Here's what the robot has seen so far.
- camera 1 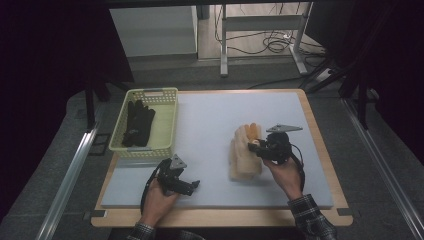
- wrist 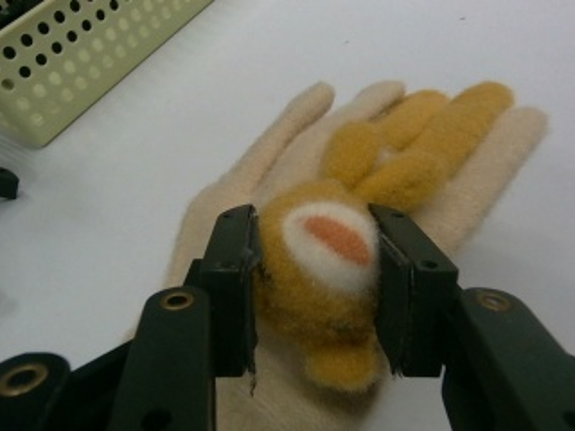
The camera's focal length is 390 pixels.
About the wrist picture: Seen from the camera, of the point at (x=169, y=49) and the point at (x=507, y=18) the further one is the point at (x=169, y=49).
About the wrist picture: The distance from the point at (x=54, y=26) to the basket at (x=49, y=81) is 40 mm.
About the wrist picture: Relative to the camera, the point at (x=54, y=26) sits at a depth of 277 mm.
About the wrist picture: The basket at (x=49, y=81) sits 288 mm from the camera.
